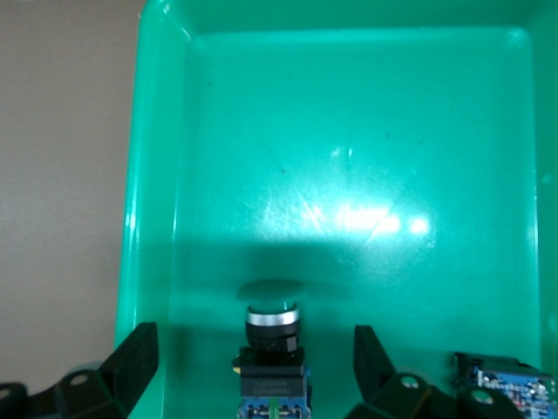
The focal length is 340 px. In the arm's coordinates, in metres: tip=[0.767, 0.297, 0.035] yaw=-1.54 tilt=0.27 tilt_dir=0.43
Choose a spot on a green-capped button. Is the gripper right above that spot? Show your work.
Green-capped button: at (272, 345)
Where the gripper would land: (260, 332)
Gap right in the image ≈ 0.005 m
Gap up in the image ≈ -0.007 m
Image right, in the arm's axes = (cos(yaw), sin(yaw)) = (cos(-1.54), sin(-1.54)) = (0.031, -1.000)
Image up, in the arm's axes = (-sin(yaw), cos(yaw)) = (1.000, 0.031)
Move = gap right × image right + gap up × image up = 0.005 × (0.031, -1.000) + (-0.007) × (1.000, 0.031) = (-0.007, -0.005) m
Target = tip + move = (0.767, 0.297) + (-0.007, -0.005) = (0.760, 0.292) m
Length of the move = √((-0.007)² + (-0.005)²) = 0.009 m
Lined up (within 0.02 m)? 0.009 < 0.02, so yes
